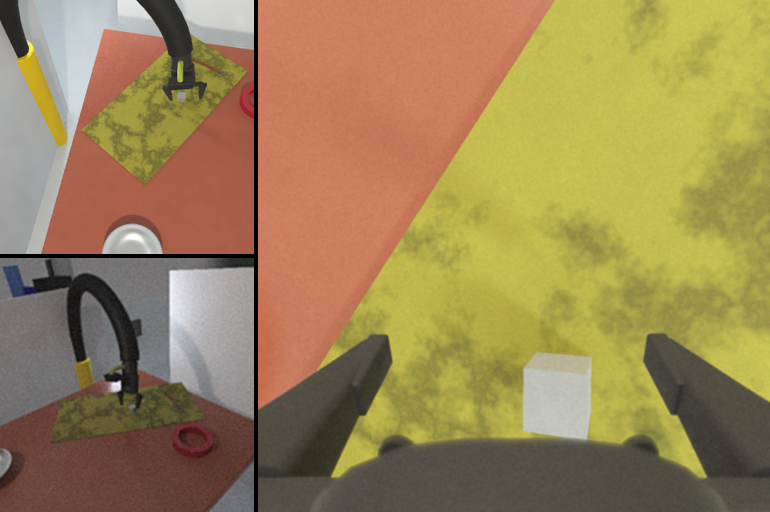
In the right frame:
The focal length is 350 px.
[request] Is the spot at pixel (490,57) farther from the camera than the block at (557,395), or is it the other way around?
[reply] the spot at pixel (490,57)
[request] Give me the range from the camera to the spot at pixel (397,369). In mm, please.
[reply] approximately 154 mm
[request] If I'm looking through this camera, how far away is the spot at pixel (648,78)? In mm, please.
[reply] approximately 127 mm
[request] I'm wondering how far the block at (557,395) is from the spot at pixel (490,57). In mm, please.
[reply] approximately 136 mm
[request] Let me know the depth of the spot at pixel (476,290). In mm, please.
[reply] approximately 145 mm
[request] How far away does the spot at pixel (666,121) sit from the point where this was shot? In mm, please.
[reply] approximately 125 mm
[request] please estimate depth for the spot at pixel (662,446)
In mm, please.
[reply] approximately 125 mm
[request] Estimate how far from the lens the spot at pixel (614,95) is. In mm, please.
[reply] approximately 130 mm
